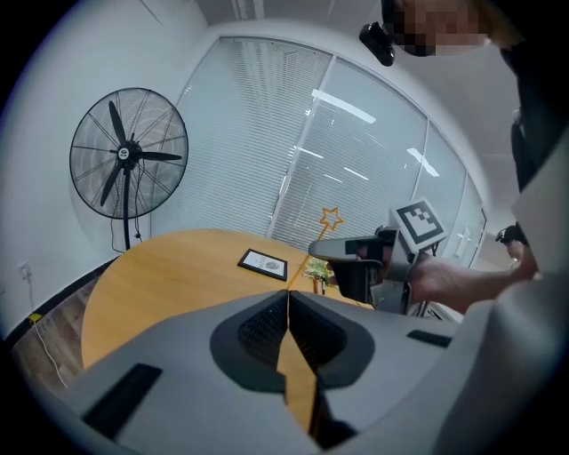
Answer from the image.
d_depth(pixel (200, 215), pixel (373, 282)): 0.75 m.
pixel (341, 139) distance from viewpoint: 0.83 m.
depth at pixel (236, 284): 0.40 m.
